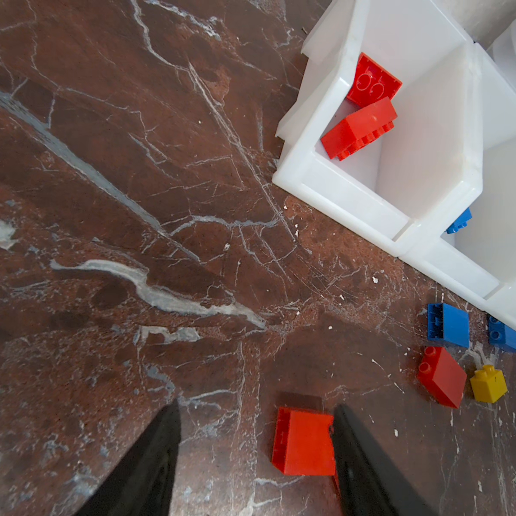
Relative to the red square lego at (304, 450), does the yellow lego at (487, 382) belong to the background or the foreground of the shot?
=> The background
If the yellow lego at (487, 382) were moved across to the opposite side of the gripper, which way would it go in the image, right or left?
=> Left
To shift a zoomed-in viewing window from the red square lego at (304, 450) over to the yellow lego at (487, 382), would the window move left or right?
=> Right
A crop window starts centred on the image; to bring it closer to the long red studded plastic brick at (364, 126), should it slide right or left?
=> Right
